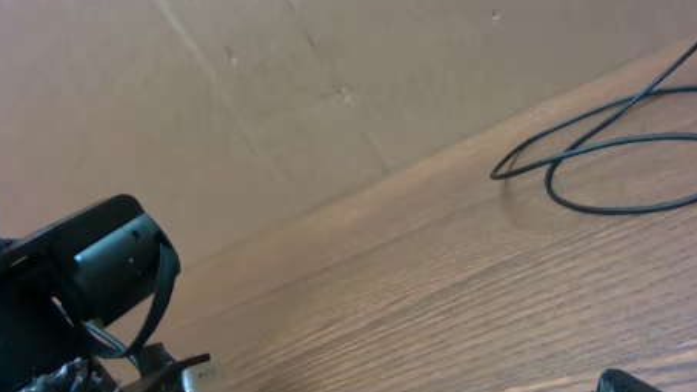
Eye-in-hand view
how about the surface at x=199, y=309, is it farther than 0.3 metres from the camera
yes

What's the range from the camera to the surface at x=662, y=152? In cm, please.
I'd say 38.7 centimetres.

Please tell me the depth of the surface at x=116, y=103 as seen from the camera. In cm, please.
I'd say 67.9 centimetres.

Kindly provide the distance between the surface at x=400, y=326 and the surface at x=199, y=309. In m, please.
About 0.339 metres apart.

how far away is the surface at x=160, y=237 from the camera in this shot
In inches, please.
The camera is 12.5 inches from the surface at x=160, y=237.

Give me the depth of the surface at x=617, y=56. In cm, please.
Maybe 54.0 centimetres.

